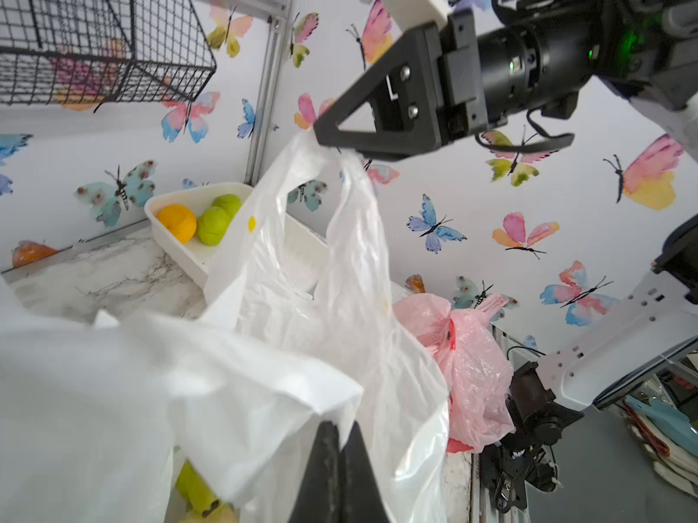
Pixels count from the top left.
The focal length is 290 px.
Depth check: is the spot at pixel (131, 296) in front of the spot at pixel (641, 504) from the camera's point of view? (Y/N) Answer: Y
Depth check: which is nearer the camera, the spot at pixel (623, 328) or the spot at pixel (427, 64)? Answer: The spot at pixel (427, 64)
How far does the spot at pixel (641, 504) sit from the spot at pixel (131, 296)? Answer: 37.3 in
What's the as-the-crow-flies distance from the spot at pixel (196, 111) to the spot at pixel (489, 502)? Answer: 32.4 in
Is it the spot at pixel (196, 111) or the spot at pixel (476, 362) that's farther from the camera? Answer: The spot at pixel (196, 111)
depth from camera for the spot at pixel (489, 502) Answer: 17.3 in
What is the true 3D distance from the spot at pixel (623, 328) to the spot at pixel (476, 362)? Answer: 6.7 in
